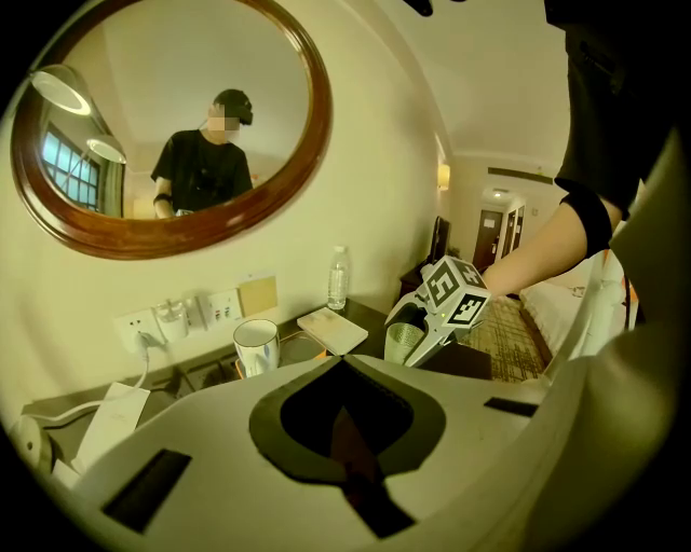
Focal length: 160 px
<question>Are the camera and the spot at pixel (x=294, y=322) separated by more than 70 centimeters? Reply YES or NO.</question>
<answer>NO.</answer>
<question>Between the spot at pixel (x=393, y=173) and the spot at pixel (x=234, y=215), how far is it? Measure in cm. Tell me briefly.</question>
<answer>Looks like 84.5 centimeters.</answer>
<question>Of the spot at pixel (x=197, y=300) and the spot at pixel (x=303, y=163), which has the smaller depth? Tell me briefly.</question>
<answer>Should be the spot at pixel (x=197, y=300).</answer>
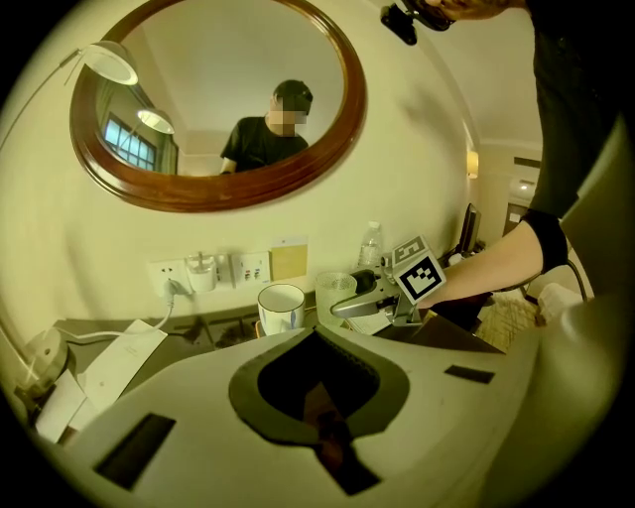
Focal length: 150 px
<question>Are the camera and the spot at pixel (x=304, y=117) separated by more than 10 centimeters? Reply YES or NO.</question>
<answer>YES.</answer>
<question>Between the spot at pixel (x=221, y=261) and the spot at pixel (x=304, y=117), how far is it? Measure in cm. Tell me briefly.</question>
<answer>Looks like 39.1 centimeters.</answer>
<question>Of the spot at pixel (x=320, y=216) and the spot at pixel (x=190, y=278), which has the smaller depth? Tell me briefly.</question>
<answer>Should be the spot at pixel (x=190, y=278).</answer>
